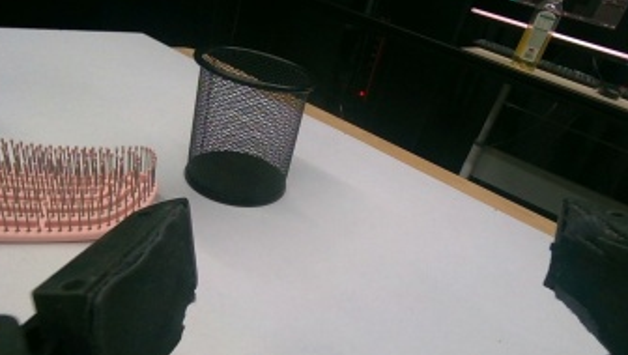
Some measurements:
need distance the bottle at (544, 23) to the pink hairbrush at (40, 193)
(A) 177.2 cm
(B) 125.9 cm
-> (B)
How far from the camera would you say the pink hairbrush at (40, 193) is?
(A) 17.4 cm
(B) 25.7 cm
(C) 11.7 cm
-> (B)
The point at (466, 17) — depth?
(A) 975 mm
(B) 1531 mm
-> (B)
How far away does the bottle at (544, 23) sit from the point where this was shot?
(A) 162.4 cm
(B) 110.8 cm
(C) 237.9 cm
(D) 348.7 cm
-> (B)
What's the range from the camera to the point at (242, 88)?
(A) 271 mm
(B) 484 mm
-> (A)
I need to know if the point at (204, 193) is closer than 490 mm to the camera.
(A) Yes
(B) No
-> (A)
